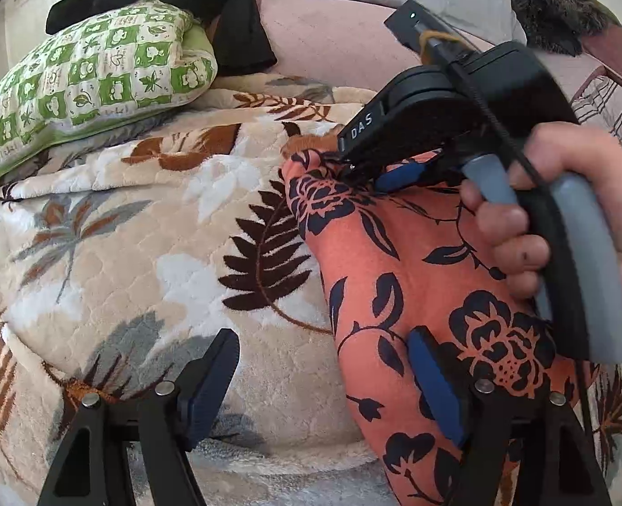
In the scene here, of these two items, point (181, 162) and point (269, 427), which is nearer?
point (269, 427)

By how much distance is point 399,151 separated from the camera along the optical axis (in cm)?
13.2

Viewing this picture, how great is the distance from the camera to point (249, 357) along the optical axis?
0.145m

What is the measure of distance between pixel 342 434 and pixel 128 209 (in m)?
0.241

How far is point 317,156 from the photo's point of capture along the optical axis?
19.3 cm

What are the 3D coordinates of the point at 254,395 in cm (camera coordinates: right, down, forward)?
(-3.0, 7.6, 13.1)

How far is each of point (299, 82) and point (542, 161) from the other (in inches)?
15.72

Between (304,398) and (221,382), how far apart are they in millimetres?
61

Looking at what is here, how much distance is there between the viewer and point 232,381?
13.4 centimetres

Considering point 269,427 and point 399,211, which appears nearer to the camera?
point 269,427

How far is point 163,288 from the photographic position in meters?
0.165

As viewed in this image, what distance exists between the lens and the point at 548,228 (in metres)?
0.078

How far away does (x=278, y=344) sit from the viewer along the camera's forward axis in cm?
15.2

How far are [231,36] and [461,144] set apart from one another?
0.410 metres

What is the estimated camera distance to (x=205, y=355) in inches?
3.52

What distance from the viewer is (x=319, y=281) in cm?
18.2

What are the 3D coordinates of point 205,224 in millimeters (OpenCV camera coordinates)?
(-84, -23, 207)

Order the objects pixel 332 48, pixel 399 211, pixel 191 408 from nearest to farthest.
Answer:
1. pixel 191 408
2. pixel 399 211
3. pixel 332 48

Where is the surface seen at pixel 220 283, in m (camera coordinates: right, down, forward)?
(-0.059, 0.020, 0.174)

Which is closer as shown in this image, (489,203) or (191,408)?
(191,408)

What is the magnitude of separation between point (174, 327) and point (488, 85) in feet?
0.647

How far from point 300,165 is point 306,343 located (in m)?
0.122

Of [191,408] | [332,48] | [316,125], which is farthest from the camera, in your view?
[332,48]
